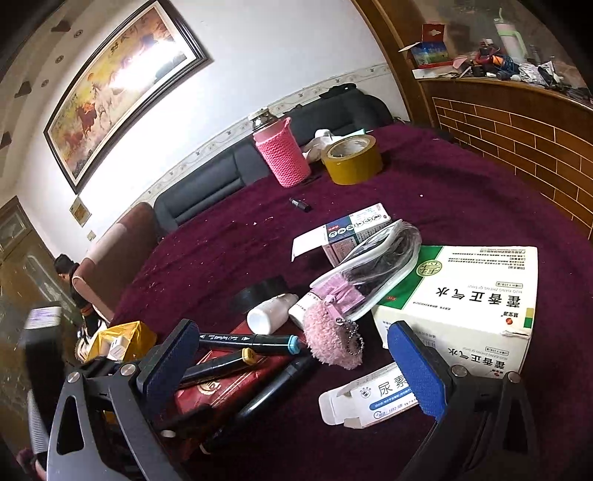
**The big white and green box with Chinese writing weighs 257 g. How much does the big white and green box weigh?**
257 g

**Looking at this photo, would you say the pink-sleeved flask @ (282, 152) is nearer to the camera than the red packet @ (219, 385)? True or false?**
false

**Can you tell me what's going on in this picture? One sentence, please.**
A gripper with blue pads reaches over a table covered in dark purple cloth and cluttered with medicine boxes, markers, tape and a flask, in a room with a sofa and a framed painting.

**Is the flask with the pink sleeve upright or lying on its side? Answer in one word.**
Upright

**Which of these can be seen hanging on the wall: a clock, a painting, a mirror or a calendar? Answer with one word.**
Painting

**Judge whether the markers @ (248, 342) lies more than 8 centimeters away from the camera. True or false?**
true

**Point (242, 394) and the pink fluffy keychain @ (330, 333): distance? Roughly is fine.**
9 centimeters

